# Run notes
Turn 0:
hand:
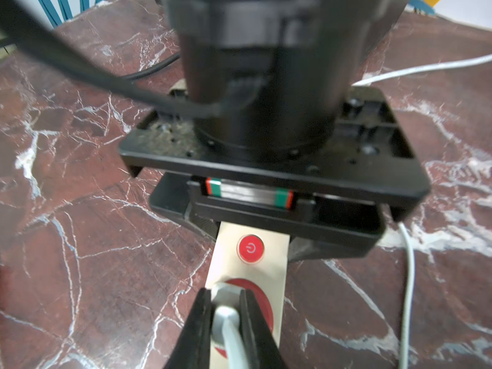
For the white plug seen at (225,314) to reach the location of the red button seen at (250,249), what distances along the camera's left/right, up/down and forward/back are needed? Right: 0.6 in; up: 0.2 in; forward: 2.1 in
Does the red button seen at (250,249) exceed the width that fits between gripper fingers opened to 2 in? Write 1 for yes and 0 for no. 0
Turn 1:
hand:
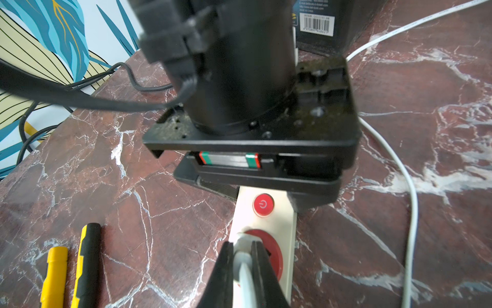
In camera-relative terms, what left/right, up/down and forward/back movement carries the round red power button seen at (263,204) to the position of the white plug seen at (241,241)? Left: 0.7 in; down: 0.4 in; back: 1.3 in
